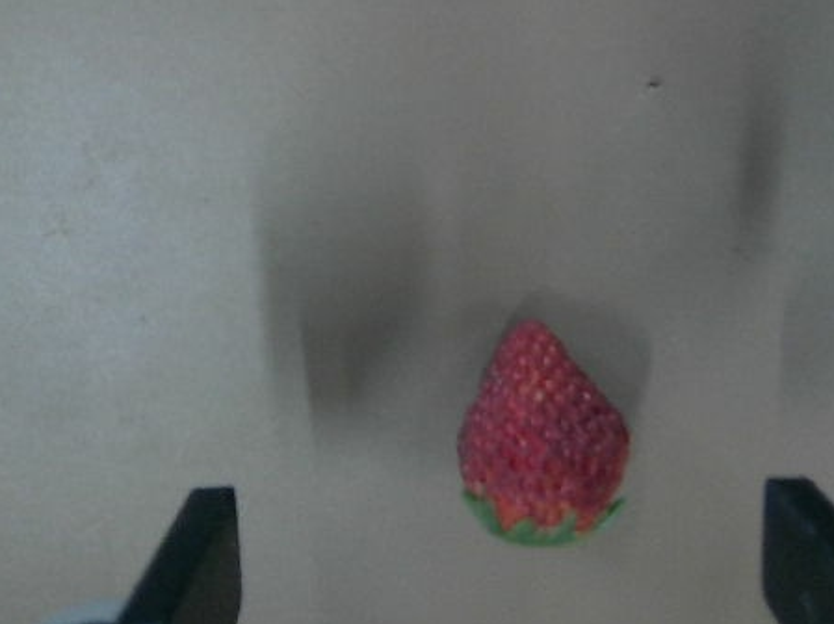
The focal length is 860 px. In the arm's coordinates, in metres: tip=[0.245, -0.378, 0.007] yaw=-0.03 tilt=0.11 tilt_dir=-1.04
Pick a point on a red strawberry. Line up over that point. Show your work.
Red strawberry: at (545, 441)
Spot straight below the gripper: (495, 502)
Error right in the image ≈ 0.009 m
Error up in the image ≈ 0.016 m
Image right, in the arm's axes = (cos(yaw), sin(yaw)) = (cos(-0.03), sin(-0.03)) = (1.000, -0.030)
Image up, in the arm's axes = (-sin(yaw), cos(yaw)) = (0.030, 1.000)
Move = error right × image right + error up × image up = 0.009 × (1.000, -0.030) + 0.016 × (0.030, 1.000) = (0.009, 0.016) m
Target = tip + move = (0.245, -0.378) + (0.009, 0.016) = (0.254, -0.362) m
Distance to move = √(0.009² + 0.016²) = 0.018 m
Lined up to begin with (within 0.02 m)? 0.018 < 0.02, so yes
